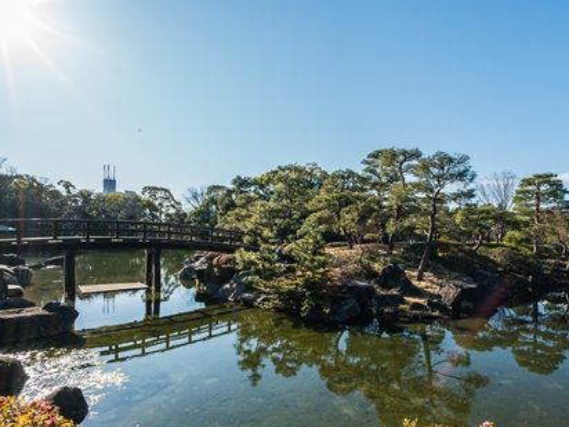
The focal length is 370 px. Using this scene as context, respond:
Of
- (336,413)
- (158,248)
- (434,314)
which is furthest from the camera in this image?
(158,248)

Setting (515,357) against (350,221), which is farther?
(350,221)

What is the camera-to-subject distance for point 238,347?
11616mm

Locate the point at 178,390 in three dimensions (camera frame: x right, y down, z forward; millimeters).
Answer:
(-2336, 4093, 8647)

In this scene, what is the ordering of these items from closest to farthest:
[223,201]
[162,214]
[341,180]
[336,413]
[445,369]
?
[336,413]
[445,369]
[341,180]
[223,201]
[162,214]

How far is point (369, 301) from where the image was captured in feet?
48.6

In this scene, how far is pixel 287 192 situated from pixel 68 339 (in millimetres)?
15542

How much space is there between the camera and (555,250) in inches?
1068

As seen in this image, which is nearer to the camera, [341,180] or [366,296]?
[366,296]

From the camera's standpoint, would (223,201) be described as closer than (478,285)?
No

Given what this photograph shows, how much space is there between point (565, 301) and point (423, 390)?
1563cm

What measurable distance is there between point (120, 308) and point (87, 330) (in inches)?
147

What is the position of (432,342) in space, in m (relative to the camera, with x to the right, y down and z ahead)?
(4.95, 4.26, 11.34)

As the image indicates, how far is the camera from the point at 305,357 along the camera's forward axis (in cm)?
1050

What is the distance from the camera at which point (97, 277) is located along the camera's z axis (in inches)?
1069

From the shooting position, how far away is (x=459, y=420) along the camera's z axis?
21.6 ft

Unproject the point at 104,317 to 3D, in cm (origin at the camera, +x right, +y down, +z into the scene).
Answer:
(-690, 417, 1552)

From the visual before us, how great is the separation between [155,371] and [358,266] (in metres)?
11.0

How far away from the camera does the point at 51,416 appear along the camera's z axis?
371 centimetres

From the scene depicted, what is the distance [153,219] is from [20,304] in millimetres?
43624

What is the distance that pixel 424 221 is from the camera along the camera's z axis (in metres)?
20.2

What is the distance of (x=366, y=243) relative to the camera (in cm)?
2480

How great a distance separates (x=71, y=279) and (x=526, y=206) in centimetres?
3557
